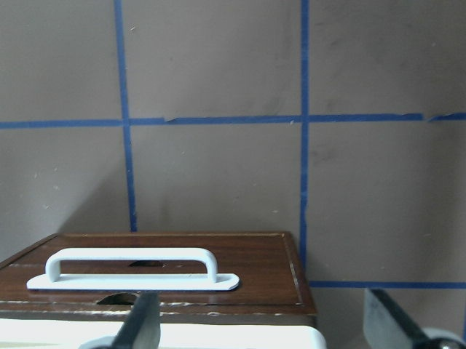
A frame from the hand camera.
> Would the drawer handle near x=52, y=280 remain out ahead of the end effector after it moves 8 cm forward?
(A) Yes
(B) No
(A) Yes
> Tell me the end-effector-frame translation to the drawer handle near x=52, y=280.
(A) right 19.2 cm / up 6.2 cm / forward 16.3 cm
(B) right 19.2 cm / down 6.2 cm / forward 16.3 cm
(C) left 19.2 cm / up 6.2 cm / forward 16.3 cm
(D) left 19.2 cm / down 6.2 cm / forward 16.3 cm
(D) left 19.2 cm / down 6.2 cm / forward 16.3 cm
